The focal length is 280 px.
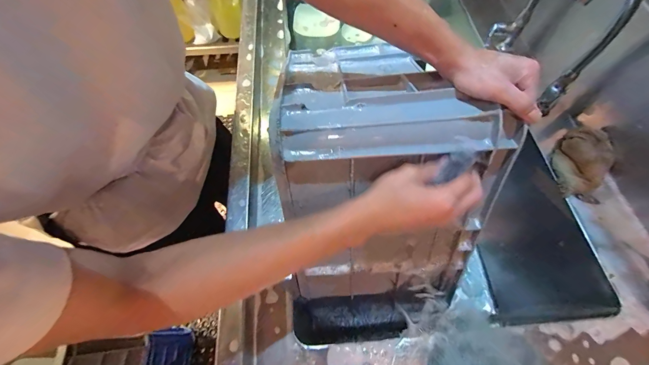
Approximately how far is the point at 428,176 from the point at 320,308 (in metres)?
0.405

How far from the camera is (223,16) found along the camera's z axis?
159.1cm

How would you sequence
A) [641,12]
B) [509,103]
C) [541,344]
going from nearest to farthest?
[509,103] < [541,344] < [641,12]

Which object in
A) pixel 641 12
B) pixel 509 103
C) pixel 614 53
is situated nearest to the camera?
pixel 509 103

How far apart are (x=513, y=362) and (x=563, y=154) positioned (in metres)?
0.394

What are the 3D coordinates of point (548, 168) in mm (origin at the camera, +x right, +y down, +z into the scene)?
(436, -27, 544)

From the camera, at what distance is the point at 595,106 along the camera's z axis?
55.8cm

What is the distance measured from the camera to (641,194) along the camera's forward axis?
491mm

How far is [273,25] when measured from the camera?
77.8 centimetres

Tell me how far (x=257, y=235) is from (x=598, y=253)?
0.560 m

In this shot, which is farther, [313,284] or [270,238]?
[313,284]

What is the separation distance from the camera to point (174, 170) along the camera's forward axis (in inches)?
16.46

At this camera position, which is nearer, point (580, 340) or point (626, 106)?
point (580, 340)

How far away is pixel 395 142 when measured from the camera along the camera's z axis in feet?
1.144

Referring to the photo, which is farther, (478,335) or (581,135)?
(581,135)

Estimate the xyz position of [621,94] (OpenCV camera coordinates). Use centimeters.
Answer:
(54.6, -16.1, 51.5)

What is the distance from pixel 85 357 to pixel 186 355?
477 millimetres

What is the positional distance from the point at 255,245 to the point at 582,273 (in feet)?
1.901

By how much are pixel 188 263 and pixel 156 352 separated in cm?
93.7

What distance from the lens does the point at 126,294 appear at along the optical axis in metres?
0.231

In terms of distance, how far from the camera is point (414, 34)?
317 mm

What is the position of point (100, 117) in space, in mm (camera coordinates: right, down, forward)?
(-195, -57, 244)

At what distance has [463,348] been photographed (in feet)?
1.342
